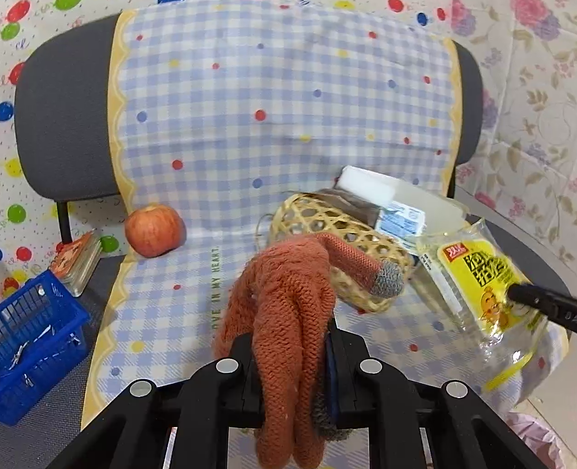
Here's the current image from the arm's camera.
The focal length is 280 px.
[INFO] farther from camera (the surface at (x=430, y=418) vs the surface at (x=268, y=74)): the surface at (x=268, y=74)
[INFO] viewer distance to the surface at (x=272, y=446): 65 mm
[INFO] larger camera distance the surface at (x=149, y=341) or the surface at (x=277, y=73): the surface at (x=277, y=73)
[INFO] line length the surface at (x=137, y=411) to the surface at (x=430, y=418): 77 mm
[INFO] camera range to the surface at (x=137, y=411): 53 mm
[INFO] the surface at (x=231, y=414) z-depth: 64 mm
